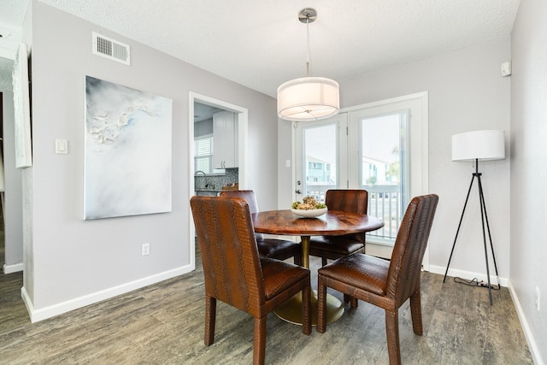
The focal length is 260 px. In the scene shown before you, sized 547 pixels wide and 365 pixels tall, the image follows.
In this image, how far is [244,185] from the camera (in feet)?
12.5

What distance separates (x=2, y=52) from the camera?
2455 mm

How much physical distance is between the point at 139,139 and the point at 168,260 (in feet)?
4.26

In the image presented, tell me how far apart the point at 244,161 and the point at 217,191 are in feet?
4.01

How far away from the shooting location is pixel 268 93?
406 centimetres

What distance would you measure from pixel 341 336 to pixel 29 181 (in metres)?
2.62

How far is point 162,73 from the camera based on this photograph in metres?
2.78

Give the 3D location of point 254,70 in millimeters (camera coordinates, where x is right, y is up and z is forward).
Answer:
(-237, 1379, 3258)

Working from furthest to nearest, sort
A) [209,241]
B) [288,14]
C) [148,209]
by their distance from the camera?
[148,209]
[288,14]
[209,241]

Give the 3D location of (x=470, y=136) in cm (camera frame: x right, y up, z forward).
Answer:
(170, 40, 228)

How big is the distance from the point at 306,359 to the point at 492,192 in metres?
2.41

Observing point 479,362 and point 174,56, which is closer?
point 479,362

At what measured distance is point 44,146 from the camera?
2021 millimetres

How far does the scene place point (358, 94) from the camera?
11.5ft

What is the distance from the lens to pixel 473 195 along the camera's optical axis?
269 cm

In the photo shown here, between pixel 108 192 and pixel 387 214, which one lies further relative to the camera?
pixel 387 214

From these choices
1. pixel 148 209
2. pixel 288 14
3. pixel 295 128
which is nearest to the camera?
pixel 288 14

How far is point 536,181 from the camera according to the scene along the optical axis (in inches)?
62.6

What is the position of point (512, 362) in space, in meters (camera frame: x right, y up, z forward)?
(1.33, -1.01, 1.48)

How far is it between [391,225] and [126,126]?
3169mm

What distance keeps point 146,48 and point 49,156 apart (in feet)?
4.52

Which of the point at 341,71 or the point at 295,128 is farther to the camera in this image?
the point at 295,128

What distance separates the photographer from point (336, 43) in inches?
104
